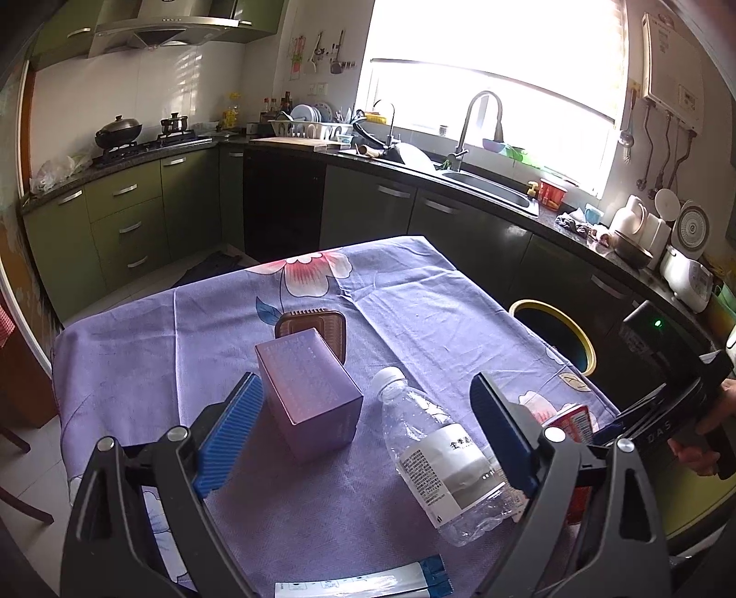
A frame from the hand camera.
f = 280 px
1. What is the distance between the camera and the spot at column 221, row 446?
Roughly 7.4 centimeters.
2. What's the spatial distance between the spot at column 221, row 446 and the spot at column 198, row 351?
Roughly 24.6 centimeters.
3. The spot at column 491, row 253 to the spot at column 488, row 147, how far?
Roughly 69.1 centimeters.
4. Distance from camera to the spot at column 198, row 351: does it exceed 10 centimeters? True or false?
True.
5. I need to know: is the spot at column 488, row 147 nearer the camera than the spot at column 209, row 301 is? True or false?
False.
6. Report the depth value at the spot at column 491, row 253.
Roughly 83.9 centimeters.
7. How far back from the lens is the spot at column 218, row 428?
Roughly 7.5 centimeters.
